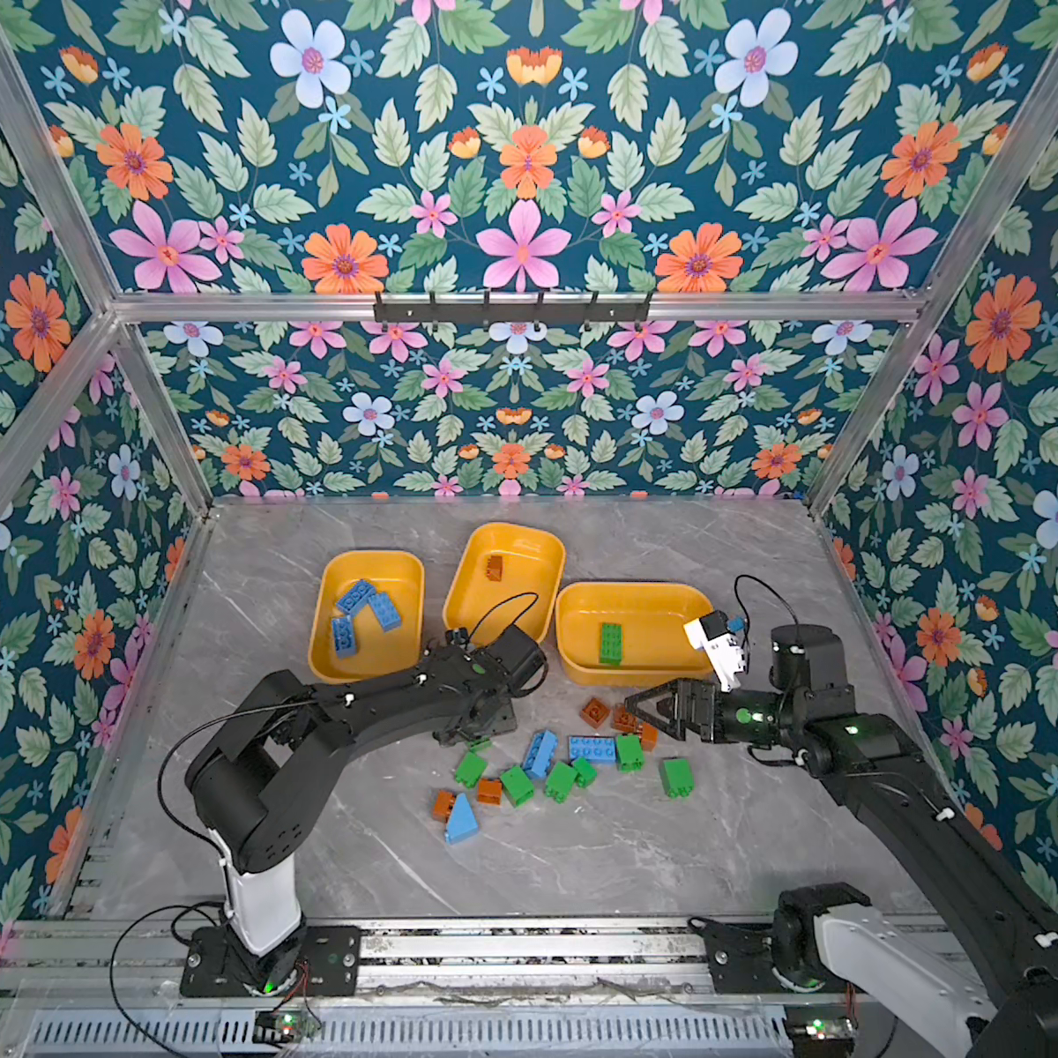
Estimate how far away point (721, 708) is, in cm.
69.7
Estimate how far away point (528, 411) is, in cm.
110.9
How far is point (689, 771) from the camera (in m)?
0.881
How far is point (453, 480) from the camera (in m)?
1.230
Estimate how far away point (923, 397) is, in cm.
97.8
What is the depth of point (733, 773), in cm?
89.6
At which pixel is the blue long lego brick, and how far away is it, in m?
(363, 590), 1.064 m
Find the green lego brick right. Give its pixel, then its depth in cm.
(678, 777), 89.1 cm
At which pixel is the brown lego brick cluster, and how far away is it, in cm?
(594, 711), 94.2 cm
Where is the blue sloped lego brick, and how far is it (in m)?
(461, 825), 0.830 m
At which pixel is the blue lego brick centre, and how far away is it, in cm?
(540, 744), 89.4 cm
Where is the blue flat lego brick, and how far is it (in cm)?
(599, 747), 89.8 cm
